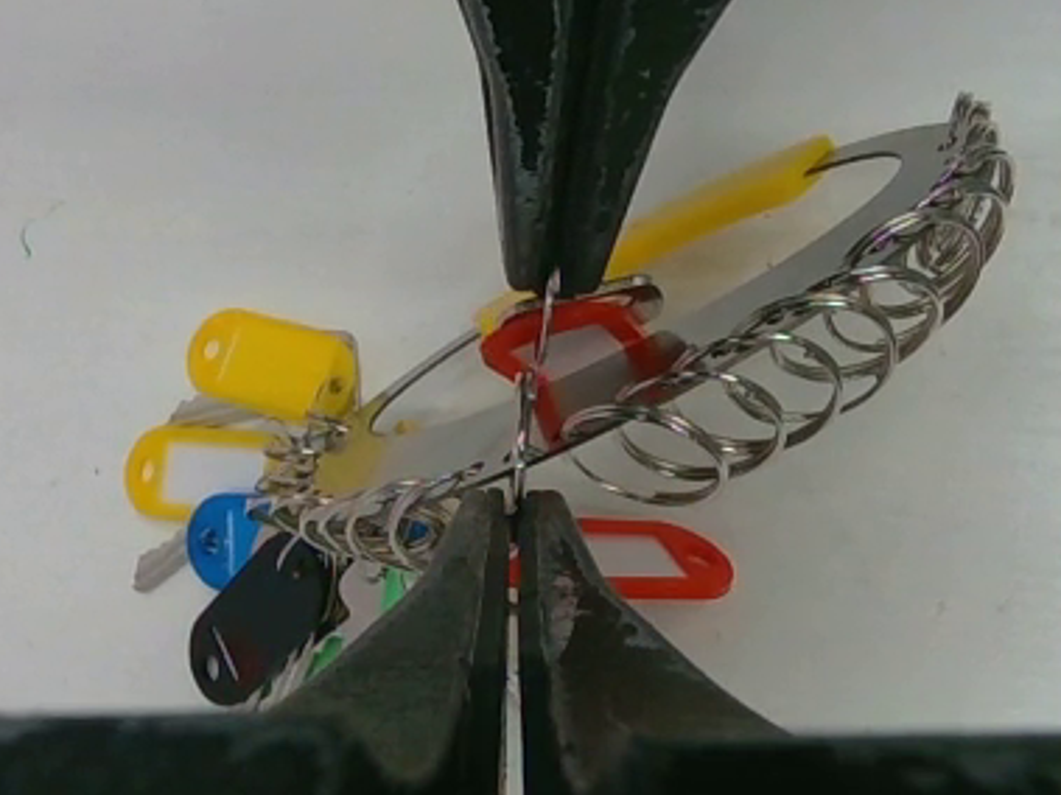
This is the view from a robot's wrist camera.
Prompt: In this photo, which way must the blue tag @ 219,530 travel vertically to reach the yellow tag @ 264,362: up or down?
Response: up

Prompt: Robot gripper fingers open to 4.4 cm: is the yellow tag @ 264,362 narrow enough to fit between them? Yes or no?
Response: yes

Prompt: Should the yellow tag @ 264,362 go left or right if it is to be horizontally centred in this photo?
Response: right

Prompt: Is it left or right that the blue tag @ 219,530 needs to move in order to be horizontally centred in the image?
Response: right

